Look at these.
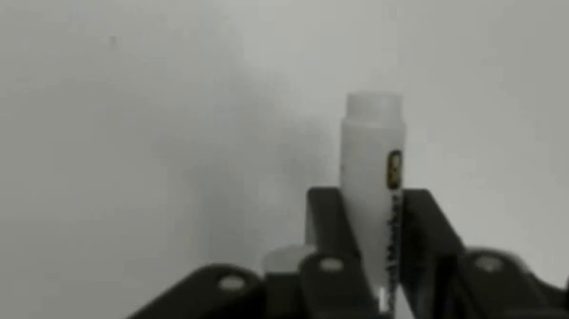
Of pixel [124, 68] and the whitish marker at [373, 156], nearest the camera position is the whitish marker at [373, 156].
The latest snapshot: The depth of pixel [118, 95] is 8 inches.
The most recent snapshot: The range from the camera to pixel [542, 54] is 9 inches.
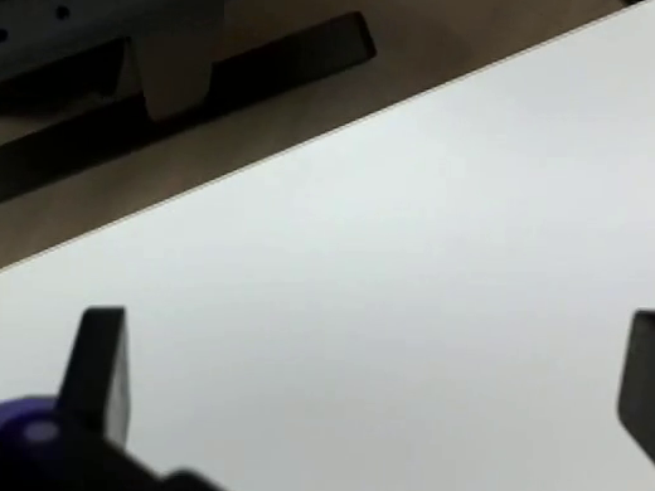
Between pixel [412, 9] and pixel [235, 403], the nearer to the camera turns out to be pixel [235, 403].
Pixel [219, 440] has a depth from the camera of 24 inches.
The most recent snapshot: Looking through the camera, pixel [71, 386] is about 5 inches away.
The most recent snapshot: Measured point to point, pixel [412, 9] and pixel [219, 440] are 38 inches apart.
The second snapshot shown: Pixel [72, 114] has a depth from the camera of 53 inches.
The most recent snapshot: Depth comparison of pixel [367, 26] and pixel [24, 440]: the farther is pixel [367, 26].
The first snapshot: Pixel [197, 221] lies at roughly 8 inches from the camera.
